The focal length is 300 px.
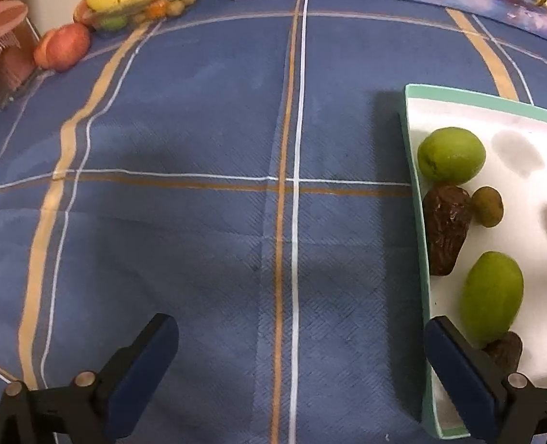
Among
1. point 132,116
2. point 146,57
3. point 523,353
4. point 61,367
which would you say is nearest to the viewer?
point 523,353

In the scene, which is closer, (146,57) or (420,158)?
(420,158)

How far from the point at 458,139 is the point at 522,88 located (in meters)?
0.17

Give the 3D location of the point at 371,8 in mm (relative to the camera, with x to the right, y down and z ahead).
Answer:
(111, -260, 274)

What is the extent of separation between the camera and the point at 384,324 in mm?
156

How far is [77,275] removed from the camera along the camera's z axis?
0.19 meters

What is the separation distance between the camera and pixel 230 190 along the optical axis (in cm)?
20.2

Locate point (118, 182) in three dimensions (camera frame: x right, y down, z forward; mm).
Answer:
(-129, -33, 219)

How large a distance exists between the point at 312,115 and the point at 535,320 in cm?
22.6

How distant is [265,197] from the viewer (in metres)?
0.20

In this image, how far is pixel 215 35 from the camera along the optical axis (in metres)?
0.28

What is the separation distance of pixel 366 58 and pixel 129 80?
0.808ft

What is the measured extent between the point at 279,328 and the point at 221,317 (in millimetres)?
36

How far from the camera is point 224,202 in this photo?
0.20 metres

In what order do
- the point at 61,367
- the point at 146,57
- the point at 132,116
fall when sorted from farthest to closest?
the point at 146,57 > the point at 132,116 > the point at 61,367

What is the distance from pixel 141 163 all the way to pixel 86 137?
0.300 ft

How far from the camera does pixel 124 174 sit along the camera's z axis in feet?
0.72

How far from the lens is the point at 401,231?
175 mm

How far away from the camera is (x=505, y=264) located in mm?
124

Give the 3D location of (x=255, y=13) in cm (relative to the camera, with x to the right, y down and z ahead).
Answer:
(-2.7, -25.1, 29.1)

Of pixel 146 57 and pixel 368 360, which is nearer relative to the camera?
pixel 368 360

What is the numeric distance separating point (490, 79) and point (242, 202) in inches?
10.47
